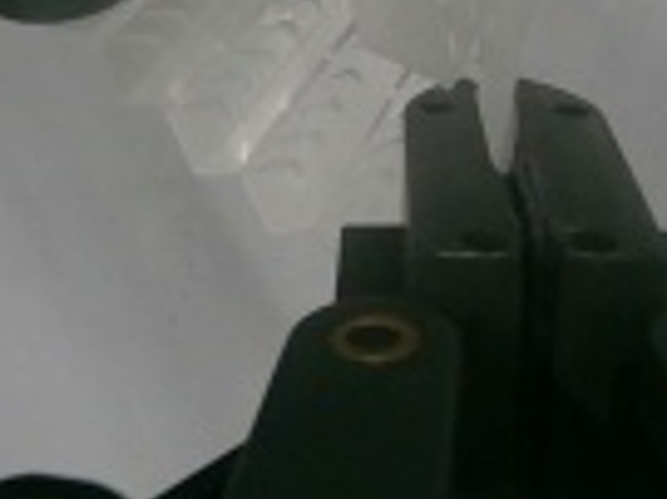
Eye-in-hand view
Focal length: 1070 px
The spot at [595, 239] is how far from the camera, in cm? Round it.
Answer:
8 centimetres.
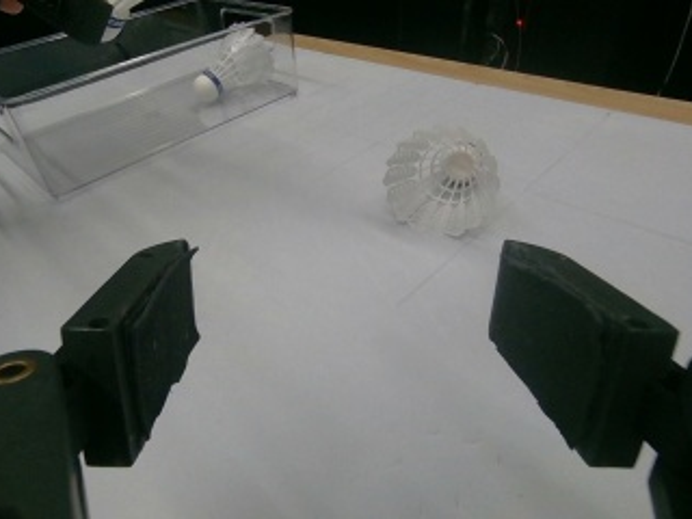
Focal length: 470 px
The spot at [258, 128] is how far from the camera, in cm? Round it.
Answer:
40 centimetres.
